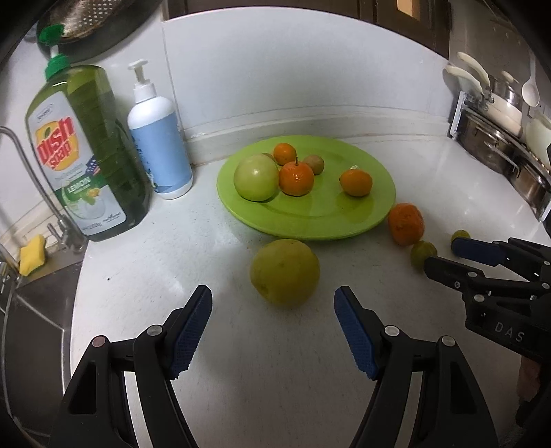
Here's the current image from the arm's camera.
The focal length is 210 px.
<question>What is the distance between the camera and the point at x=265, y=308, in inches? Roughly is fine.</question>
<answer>6 in, roughly.</answer>
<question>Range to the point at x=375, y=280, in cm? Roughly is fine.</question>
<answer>That's 17 cm.</answer>
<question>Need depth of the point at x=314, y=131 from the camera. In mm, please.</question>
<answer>Estimated at 338 mm.</answer>
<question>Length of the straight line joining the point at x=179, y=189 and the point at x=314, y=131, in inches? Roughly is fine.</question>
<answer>The distance is about 10 in.</answer>
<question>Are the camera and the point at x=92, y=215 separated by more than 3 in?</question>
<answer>Yes</answer>
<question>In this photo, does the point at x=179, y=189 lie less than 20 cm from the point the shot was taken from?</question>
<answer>No</answer>
